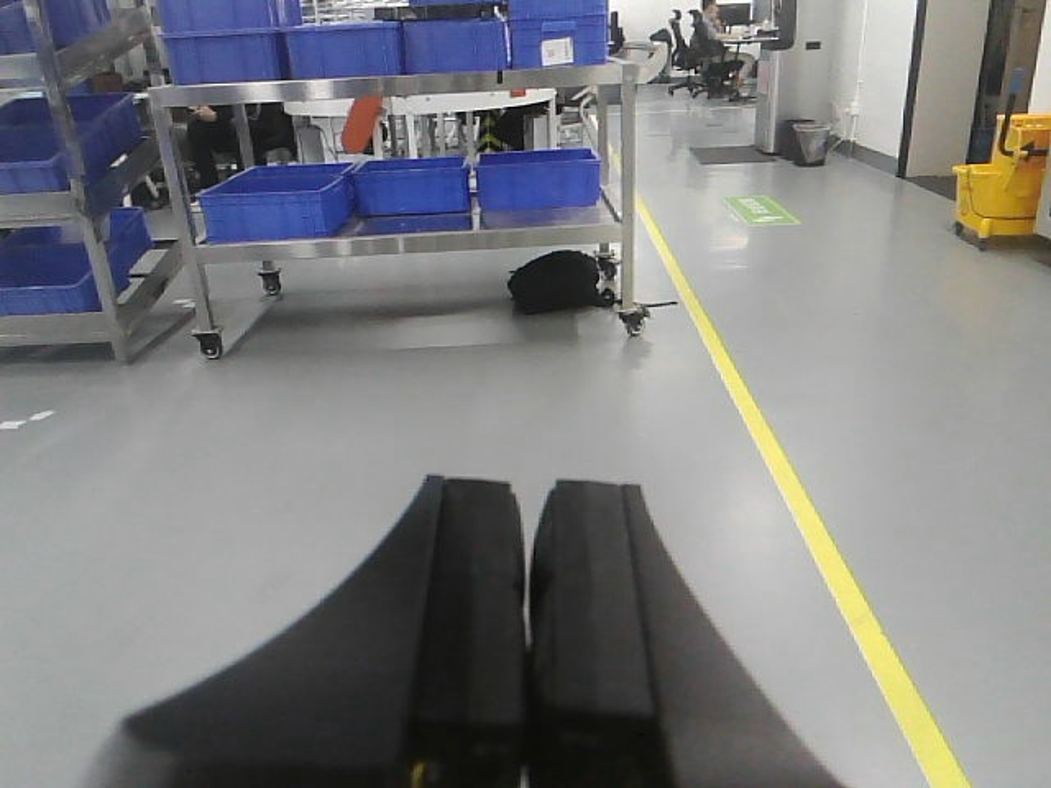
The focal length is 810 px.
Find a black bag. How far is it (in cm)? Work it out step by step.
Location: (557, 279)
Endpoints: (507, 287), (599, 275)
Size in the image = sqrt((599 - 507)**2 + (287 - 275)**2) = 93 px
True size ~ 33.4 cm
Depth = focal length * true size / size in the image = 810 * 33.4 / 93 = 290.9 cm
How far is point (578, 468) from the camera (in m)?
1.935
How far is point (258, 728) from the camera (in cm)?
6.3
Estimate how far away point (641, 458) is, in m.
1.961
